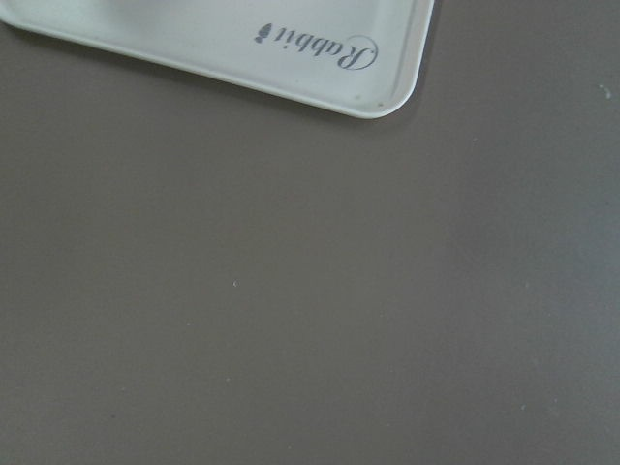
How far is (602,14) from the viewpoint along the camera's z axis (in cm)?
33.9

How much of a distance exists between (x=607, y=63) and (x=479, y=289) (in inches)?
7.79

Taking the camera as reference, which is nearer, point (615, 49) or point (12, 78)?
point (12, 78)

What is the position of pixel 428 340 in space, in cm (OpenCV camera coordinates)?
(8.4, 7.5, 32.0)

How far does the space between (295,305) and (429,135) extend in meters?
0.156

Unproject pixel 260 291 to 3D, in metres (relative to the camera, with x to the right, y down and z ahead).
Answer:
(-0.035, 0.039, 0.315)

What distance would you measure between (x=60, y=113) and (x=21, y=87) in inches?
1.27

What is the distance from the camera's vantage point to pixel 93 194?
1.019 feet

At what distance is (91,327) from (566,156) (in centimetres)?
36.0

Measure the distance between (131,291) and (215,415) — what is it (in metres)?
0.103

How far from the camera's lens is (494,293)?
325 millimetres

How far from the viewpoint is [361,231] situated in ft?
1.053

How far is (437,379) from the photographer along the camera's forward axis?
320 mm

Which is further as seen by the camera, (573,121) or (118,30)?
(573,121)

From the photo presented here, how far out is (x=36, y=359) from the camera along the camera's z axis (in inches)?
11.96

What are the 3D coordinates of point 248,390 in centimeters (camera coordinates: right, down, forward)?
(-4.3, 10.8, 31.1)

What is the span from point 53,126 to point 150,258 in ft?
0.371

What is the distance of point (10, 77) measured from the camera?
31.0 centimetres

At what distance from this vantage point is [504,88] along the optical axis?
0.332 meters

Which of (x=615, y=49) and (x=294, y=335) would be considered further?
(x=615, y=49)

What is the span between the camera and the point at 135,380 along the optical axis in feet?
1.008
